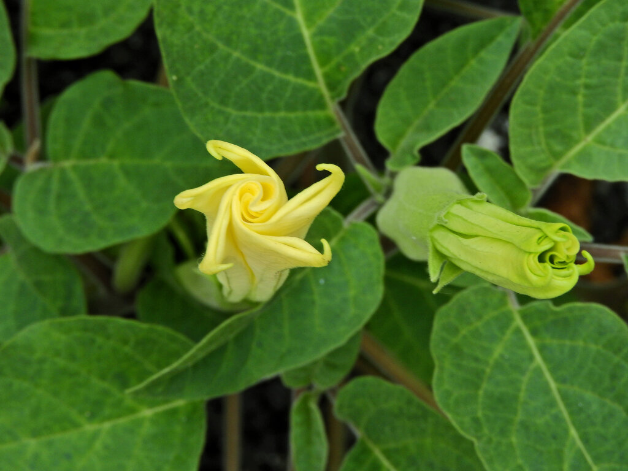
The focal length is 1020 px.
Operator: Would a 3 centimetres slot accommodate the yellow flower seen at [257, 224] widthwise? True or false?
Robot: false
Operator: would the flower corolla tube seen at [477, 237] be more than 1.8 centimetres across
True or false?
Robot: true
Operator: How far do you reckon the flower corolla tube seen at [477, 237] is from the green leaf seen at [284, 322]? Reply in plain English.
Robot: A straight line from the flower corolla tube seen at [477, 237] to the green leaf seen at [284, 322] would be 8.9 centimetres long.
